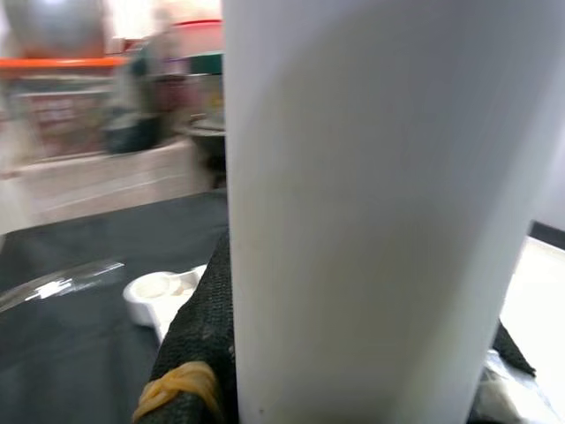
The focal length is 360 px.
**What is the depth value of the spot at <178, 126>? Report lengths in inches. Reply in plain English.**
Relative to the camera, the spot at <178, 126> sits at a depth of 34.4 inches.

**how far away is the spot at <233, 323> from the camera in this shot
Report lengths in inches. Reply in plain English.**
In camera coordinates, the spot at <233, 323> has a depth of 2.7 inches.

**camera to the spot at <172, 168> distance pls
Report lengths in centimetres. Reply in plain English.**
The camera sees the spot at <172, 168> at a depth of 87.3 centimetres.

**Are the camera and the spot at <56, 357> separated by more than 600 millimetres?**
Nope

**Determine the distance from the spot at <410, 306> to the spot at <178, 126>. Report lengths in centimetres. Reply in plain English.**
distance from the spot at <410, 306> to the spot at <178, 126> is roughly 89.0 centimetres

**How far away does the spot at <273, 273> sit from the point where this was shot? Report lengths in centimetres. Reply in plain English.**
The distance from the camera to the spot at <273, 273> is 6.0 centimetres.

